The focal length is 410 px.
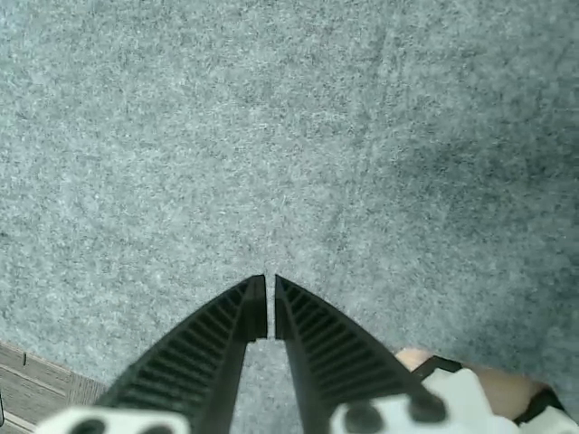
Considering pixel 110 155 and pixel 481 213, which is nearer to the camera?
pixel 481 213

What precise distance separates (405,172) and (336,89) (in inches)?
2.22

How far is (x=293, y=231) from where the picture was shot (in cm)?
22.7

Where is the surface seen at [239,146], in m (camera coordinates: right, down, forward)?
(-0.027, -0.040, 0.229)

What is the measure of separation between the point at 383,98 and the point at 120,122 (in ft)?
0.50

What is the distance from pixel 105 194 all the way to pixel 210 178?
0.231 feet

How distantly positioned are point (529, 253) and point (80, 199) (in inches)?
10.10

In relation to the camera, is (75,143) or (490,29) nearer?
(490,29)

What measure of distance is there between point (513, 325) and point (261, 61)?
18.7cm

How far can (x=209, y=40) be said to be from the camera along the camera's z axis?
0.23m

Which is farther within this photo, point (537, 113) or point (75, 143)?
point (75, 143)

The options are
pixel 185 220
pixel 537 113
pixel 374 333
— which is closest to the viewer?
pixel 537 113

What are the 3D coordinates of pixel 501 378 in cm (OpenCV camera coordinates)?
(10.9, 8.2, 20.9)

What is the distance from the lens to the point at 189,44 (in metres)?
0.23

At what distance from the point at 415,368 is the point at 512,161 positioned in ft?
0.38

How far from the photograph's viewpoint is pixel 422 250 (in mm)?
211

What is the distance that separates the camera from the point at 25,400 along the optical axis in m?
1.13

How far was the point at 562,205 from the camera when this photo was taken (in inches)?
7.67

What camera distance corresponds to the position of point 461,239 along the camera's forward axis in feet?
0.68

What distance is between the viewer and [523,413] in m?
0.21

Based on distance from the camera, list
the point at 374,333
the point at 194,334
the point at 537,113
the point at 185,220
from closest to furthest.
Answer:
the point at 194,334
the point at 537,113
the point at 374,333
the point at 185,220

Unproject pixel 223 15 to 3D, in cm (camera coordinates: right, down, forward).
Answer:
(-3.5, -11.0, 22.3)

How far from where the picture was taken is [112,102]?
0.803 ft
